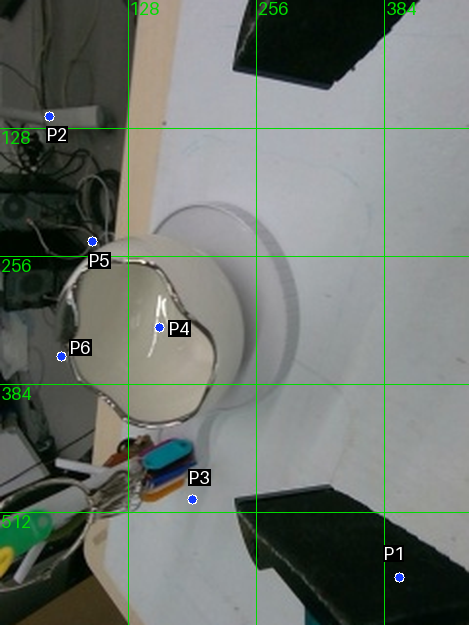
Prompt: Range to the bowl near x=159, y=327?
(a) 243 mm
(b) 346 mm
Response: (b)

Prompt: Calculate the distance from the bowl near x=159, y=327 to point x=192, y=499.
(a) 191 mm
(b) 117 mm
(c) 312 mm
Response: (a)

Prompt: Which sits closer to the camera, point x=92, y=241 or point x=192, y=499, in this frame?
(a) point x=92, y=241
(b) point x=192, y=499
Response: (b)

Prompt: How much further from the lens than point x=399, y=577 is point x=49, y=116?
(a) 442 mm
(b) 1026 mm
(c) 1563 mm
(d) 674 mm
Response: (c)

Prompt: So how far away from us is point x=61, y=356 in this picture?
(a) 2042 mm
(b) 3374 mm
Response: (a)

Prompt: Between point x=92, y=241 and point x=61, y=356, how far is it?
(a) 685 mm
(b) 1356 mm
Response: (a)

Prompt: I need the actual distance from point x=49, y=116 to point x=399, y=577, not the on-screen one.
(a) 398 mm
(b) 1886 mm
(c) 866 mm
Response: (b)

